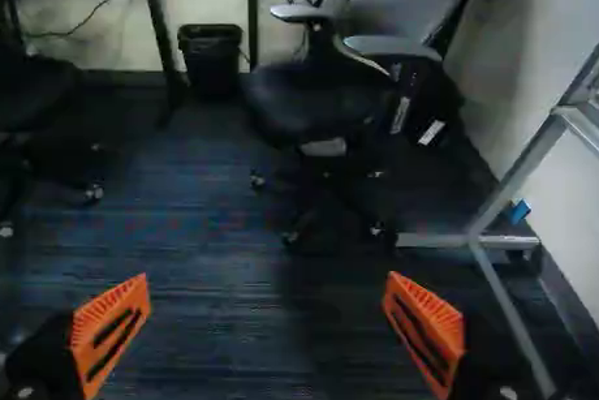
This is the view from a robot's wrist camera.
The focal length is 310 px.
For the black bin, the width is 0.3m.
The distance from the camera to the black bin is 1.8m.
